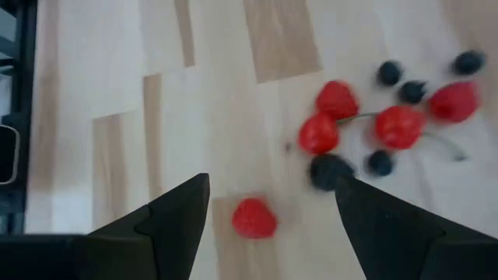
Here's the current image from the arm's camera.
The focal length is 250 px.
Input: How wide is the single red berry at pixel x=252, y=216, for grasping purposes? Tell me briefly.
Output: About 2.6 centimeters, judging by the image.
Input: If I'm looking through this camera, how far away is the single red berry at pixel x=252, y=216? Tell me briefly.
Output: 14.1 centimeters from the camera.
